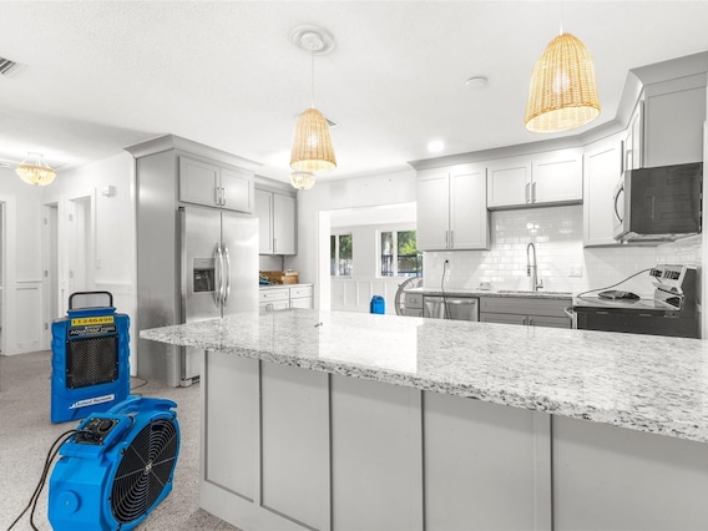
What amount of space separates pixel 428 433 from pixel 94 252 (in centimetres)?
511

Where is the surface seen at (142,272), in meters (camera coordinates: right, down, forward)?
(-2.33, 0.08, 4.35)

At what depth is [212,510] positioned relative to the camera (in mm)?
1920

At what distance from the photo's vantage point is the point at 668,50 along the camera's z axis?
2.27 metres

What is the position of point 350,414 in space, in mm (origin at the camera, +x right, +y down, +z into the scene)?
(-10, 566, 1460)

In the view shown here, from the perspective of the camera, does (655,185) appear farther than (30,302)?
No

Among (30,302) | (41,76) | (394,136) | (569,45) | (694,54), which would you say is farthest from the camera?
(30,302)

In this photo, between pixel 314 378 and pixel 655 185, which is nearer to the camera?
pixel 314 378

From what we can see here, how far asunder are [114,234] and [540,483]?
5.06 metres

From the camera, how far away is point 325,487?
151cm

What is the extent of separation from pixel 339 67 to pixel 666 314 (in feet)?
8.90

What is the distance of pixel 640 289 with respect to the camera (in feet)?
12.1

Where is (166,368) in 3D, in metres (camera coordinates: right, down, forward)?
(-1.95, 1.07, 4.10)

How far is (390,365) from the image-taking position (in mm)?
1100

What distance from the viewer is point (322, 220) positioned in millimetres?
6149

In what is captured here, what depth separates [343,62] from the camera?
248 cm

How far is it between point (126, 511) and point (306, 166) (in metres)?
1.88

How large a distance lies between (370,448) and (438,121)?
2.95 m

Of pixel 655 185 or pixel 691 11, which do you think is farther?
pixel 655 185

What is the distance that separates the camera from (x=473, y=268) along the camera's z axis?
475cm

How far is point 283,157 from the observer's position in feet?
15.3

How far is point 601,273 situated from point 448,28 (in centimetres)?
307

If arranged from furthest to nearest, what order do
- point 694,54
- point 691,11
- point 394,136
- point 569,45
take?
1. point 394,136
2. point 694,54
3. point 691,11
4. point 569,45
